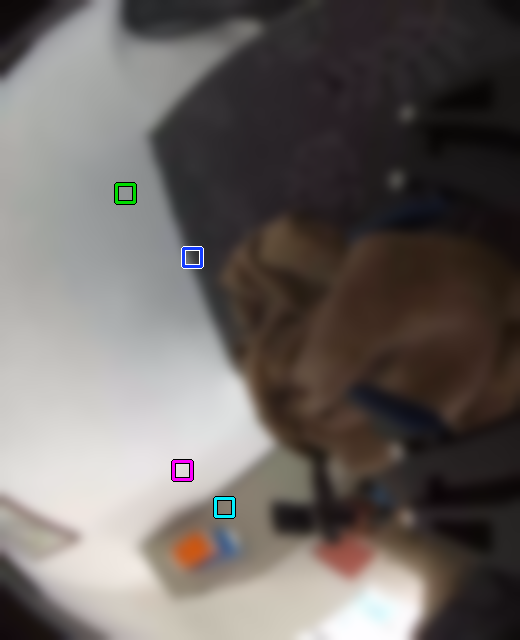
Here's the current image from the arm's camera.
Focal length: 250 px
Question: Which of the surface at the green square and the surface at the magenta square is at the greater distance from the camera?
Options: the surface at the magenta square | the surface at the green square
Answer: the surface at the magenta square

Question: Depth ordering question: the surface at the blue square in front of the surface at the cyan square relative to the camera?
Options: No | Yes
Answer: Yes

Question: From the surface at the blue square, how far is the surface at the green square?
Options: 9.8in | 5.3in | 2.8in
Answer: 9.8in

